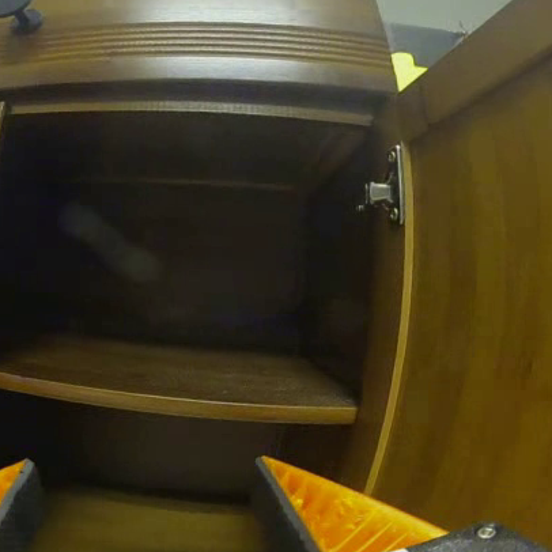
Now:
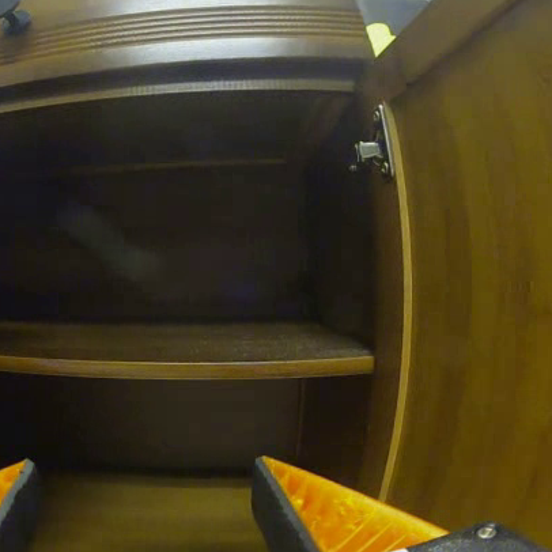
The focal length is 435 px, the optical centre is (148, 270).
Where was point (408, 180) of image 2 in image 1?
[417, 229]
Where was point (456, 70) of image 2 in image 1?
[484, 115]
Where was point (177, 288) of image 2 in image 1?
[168, 308]
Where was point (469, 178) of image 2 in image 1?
[483, 236]
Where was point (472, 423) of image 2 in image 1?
[447, 493]
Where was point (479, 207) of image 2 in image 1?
[489, 269]
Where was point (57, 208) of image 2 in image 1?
[56, 215]
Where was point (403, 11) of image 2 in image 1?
[430, 42]
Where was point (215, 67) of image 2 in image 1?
[228, 88]
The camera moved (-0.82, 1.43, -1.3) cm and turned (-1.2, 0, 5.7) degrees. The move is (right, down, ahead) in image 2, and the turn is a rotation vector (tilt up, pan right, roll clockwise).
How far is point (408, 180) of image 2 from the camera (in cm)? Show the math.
Match in image 1: (417, 229)
Lens distortion: too large to triangulate
Estimated depth ≈ 21.3 cm
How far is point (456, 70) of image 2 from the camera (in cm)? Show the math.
Match in image 1: (484, 115)
Lens distortion: too large to triangulate
Estimated depth ≈ 14.6 cm
